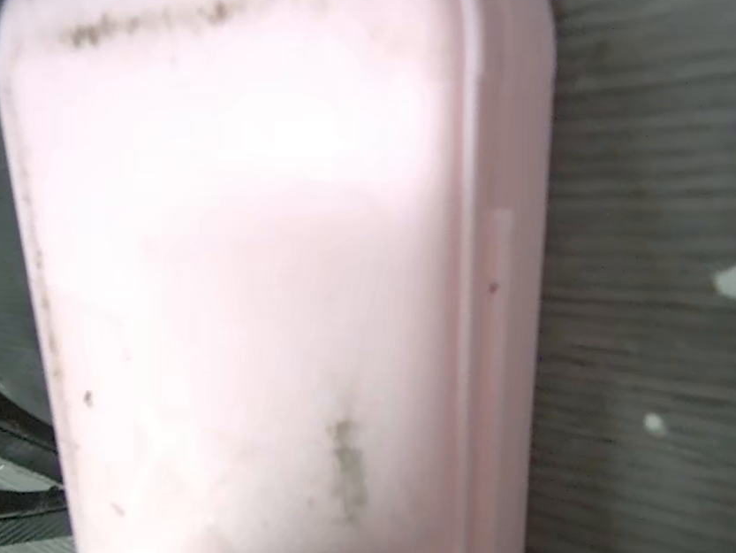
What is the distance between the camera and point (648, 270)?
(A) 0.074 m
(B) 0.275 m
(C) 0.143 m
A
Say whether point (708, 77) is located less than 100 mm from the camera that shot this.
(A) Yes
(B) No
A
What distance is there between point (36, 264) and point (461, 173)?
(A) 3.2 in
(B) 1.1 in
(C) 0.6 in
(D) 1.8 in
A
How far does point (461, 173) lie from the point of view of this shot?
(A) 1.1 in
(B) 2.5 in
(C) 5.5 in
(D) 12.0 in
B
